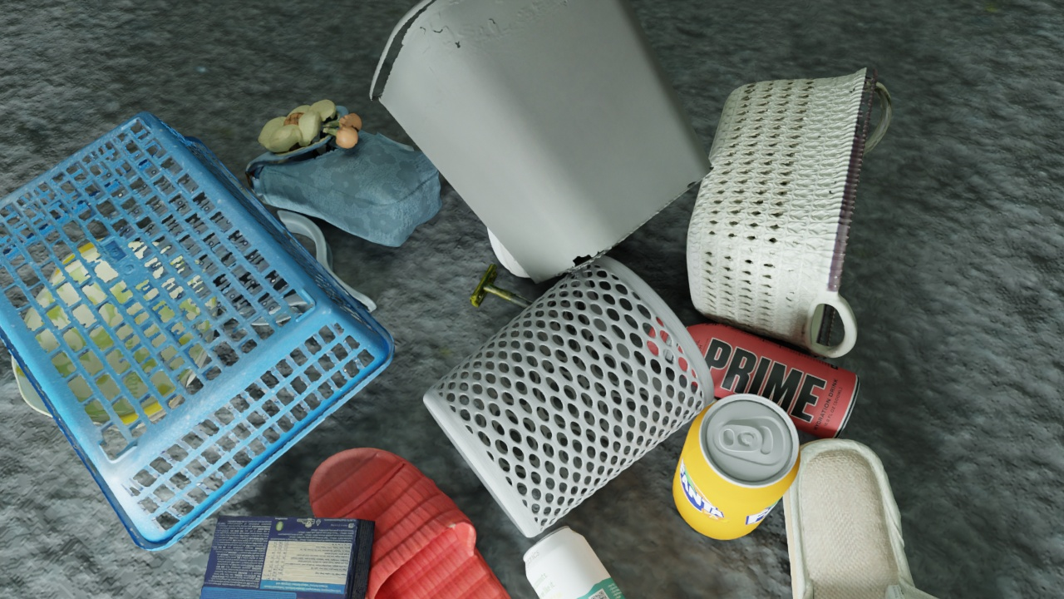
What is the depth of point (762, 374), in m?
0.634
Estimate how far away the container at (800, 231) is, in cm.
67.9
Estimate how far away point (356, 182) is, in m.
0.710
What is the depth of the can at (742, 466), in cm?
58.3
